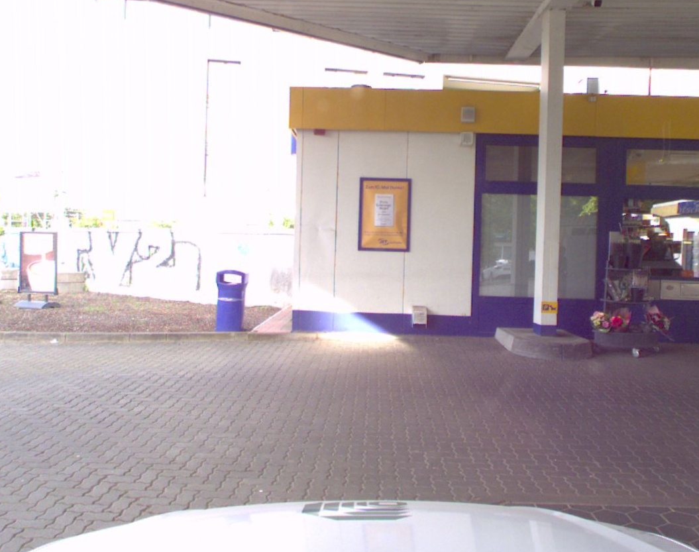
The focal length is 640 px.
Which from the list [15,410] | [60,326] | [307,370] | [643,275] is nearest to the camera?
[15,410]

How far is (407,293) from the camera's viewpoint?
30.8ft

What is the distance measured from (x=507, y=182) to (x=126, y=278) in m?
11.9

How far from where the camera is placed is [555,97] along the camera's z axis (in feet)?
27.4

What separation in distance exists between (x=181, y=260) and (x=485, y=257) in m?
9.15

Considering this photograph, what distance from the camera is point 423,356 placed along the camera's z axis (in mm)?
7987

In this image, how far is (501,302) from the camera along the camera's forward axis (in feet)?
30.7

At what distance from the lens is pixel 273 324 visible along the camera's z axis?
10.2 metres

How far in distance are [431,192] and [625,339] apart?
3.24 meters

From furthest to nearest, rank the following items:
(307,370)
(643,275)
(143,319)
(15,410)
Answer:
(143,319), (643,275), (307,370), (15,410)

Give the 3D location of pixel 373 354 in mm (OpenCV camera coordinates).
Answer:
(299, 971, 8140)

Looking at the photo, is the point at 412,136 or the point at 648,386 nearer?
the point at 648,386

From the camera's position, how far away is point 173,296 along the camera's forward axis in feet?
53.8

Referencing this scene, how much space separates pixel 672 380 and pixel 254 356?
485 centimetres

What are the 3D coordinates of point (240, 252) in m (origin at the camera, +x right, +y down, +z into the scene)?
(-2.54, -0.55, 14.88)

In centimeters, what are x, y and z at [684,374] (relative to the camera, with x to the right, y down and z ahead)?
(374, 108, 723)

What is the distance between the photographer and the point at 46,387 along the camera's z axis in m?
6.76

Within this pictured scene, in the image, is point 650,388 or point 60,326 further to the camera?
point 60,326

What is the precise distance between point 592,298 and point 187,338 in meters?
5.91

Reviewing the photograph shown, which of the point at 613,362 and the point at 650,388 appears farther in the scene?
the point at 613,362

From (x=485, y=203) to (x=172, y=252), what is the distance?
964 cm

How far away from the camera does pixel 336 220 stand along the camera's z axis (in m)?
9.36

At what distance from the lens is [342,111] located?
9.21 meters
